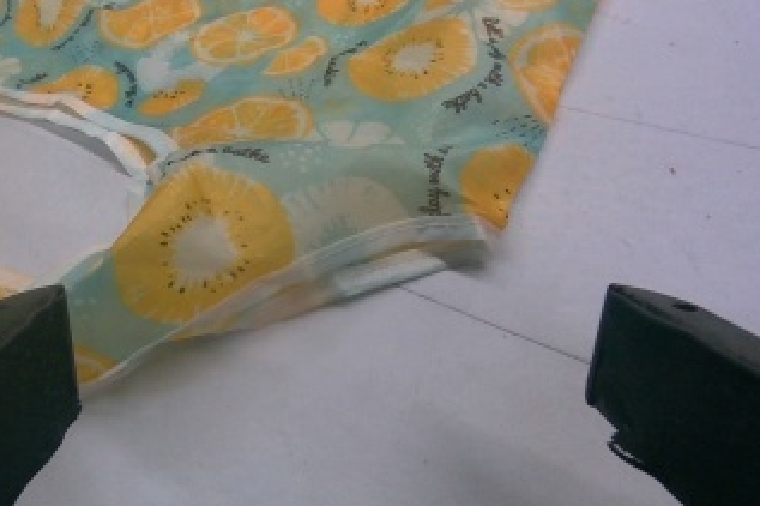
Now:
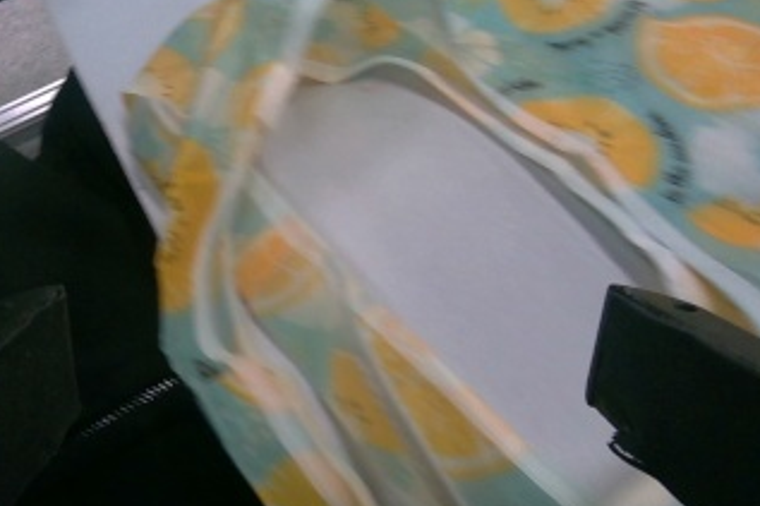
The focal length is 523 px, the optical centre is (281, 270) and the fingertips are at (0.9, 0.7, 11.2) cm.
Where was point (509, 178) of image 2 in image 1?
[30, 137]
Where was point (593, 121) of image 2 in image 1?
[81, 81]
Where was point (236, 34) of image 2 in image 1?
out of view
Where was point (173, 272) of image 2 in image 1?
out of view
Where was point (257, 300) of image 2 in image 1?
out of view
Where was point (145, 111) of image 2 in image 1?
out of view
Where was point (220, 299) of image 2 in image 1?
out of view
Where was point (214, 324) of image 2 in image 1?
out of view
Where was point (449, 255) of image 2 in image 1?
out of view
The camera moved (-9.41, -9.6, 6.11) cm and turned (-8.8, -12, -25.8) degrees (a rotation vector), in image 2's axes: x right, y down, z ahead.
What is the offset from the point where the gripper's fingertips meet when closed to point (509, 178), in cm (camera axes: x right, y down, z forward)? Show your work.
Match in image 1: (30, 137)
Lens distortion: small
With the camera's turn undone = (30, 137) rotated by (8.8, 12, 25.8) degrees = (238, -14)
Parallax in x = 238 - 509 = -271 px
Pixels from centre = 238 - 281 = -43 px
Depth = (focal length · move right - pixels from centre · move ahead) / parallax = (523 · (-9.41) - (-43) · 6.11) / (-271) = (-4921.43 - (-262.73)) / (-271) = -4658.7 / (-271) = 17.2 cm
Right of the camera = (x - centre x) · depth / focal length = (509 - 281) · 17.2 / 523 = 7.5 cm
Down from the camera = (y - centre y) · depth / focal length = (178 - 270) · 17.2 / 523 = -3.0 cm
Offset = (right, down, depth) - fingertips = (7.5, -3.0, 17.2) - (0.9, 0.7, 11.2) = (6.6, -3.7, 6.0) cm
If I closed now, would that point be between the fingertips? no
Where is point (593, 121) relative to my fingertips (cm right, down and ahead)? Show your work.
Match in image 1: (81, 81)
Lens distortion: small
With the camera's turn undone = (81, 81) rotated by (8.8, 12, 25.8) degrees = (307, -53)
Parallax in x = 307 - 593 = -286 px
Pixels from centre = 307 - 281 = 26 px
Depth = (focal length · move right - pixels from centre · move ahead) / parallax = (523 · (-9.41) - 26 · 6.11) / (-286) = (-4921.43 - 158.86) / (-286) = -5080.29 / (-286) = 17.8 cm
Right of the camera = (x - centre x) · depth / focal length = (593 - 281) · 17.8 / 523 = 10.6 cm
Down from the camera = (y - centre y) · depth / focal length = (121 - 270) · 17.8 / 523 = -5.1 cm
Offset = (right, down, depth) - fingertips = (10.6, -5.1, 17.8) - (0.9, 0.7, 11.2) = (9.7, -5.8, 6.6) cm
If I closed now, would that point be between the fingertips? no
